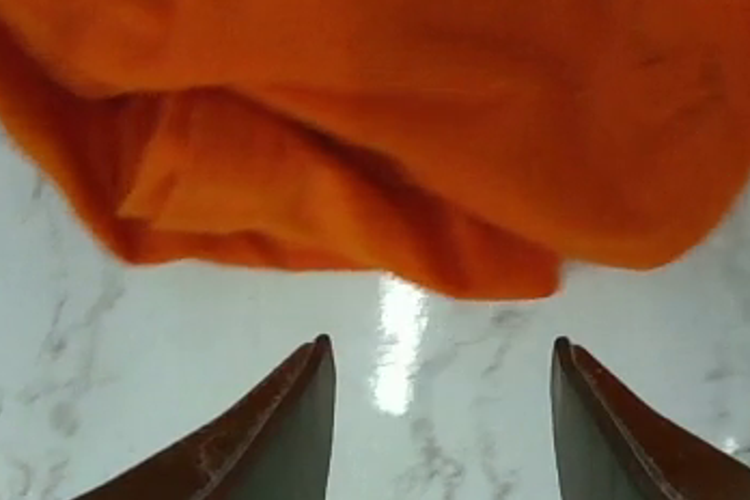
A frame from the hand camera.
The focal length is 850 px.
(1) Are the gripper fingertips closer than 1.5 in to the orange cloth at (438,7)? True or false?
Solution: false
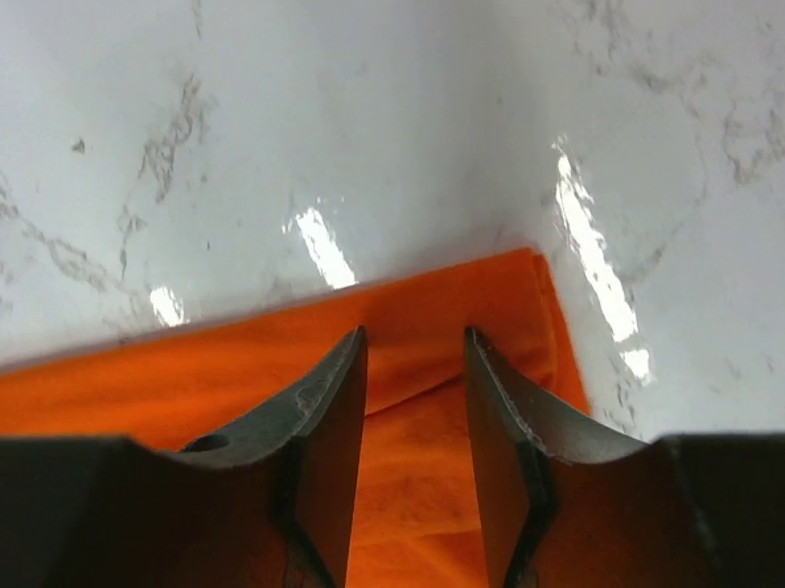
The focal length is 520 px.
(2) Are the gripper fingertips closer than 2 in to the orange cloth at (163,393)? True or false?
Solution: false
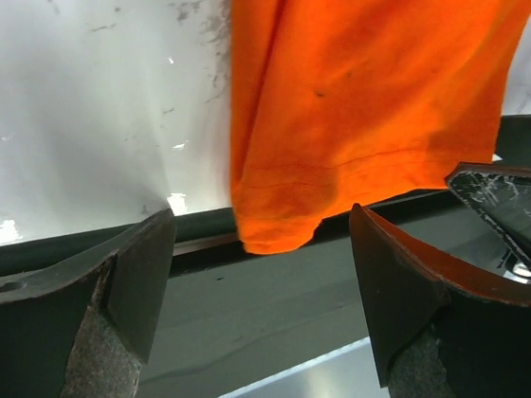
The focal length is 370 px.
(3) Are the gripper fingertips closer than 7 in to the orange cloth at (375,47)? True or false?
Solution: true
